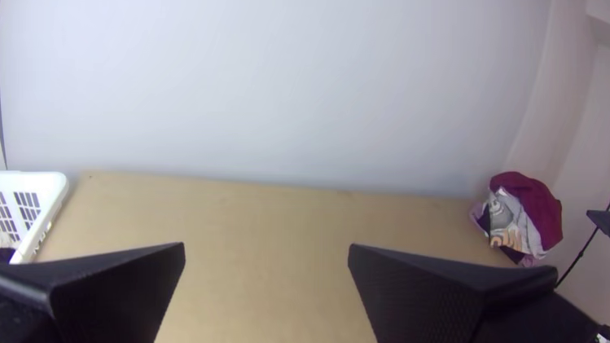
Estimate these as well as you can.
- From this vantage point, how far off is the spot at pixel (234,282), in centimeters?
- The camera is 36.7 cm from the spot at pixel (234,282).
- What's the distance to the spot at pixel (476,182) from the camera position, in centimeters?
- Estimated at 104.3 cm.
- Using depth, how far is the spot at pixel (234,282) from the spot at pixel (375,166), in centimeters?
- The distance is about 58.6 cm.
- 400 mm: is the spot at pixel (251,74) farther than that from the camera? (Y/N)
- Y
